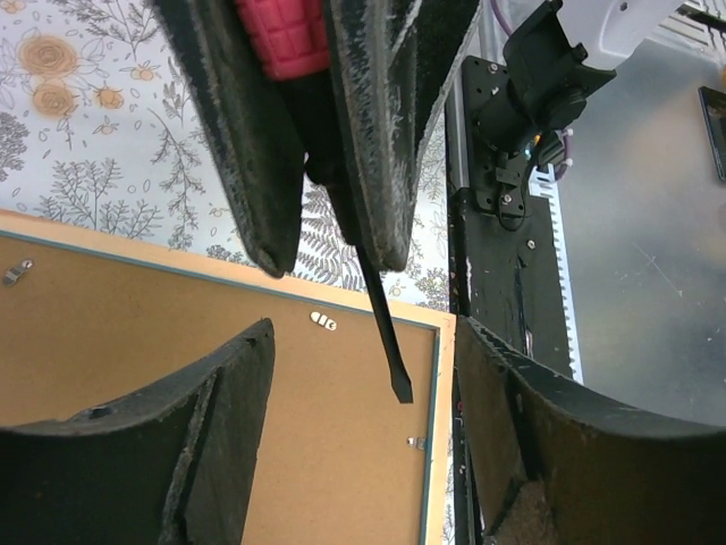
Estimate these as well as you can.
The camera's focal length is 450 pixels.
How much larger is the depth of pixel x=703, y=291 than that of the board located at x=148, y=341? [mm] Answer in JSON.
=> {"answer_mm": 235}
Compute the depth of pixel x=196, y=278 in camera coordinates. [mm] Answer in JSON.
=> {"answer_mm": 338}
Can you tell me which is farther away, pixel x=379, y=61 or pixel x=66, y=310? Answer in JSON.
=> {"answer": "pixel x=66, y=310"}
Roughly how far is pixel x=703, y=291 from the board located at x=148, y=341 in the actual scene? [mm] Answer in JSON.
=> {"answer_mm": 621}
Tell me the distance from the viewpoint to pixel x=315, y=468. [mm] Answer in JSON.
=> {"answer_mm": 328}
Depth reading at pixel x=410, y=99? [mm] Answer in JSON.
=> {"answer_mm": 87}
Depth to pixel x=330, y=44, please. [mm] Answer in JSON.
=> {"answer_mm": 73}
